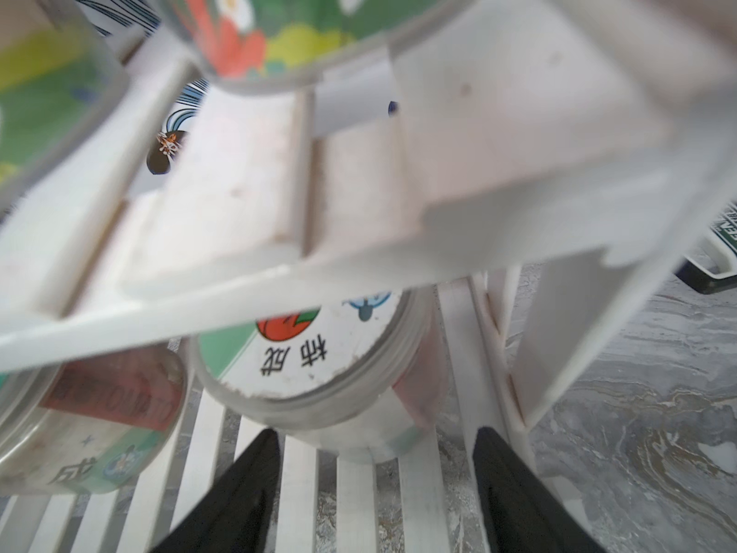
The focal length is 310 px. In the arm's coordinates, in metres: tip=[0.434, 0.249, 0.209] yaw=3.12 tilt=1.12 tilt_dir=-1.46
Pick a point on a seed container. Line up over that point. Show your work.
Seed container: pixel (315, 364)
Going straight down, the gripper lands at: (416, 470)
Gap right in the picture ≈ -0.006 m
Gap up in the picture ≈ 0.012 m
Picture right, in the arm's axes = (cos(yaw), sin(yaw)) = (cos(3.12), sin(3.12)) = (-1.000, 0.022)
Picture up, in the arm's axes = (-sin(yaw), cos(yaw)) = (-0.022, -1.000)
Move = gap right × picture right + gap up × picture up = -0.006 × (-1.000, 0.022) + 0.012 × (-0.022, -1.000) = (0.006, -0.012) m
Target = tip + move = (0.434, 0.249) + (0.006, -0.012) = (0.440, 0.237) m
Length of the move = √(0.006² + (-0.012)²) = 0.013 m
Lined up to begin with (within 0.02 m)? 0.013 < 0.02, so yes
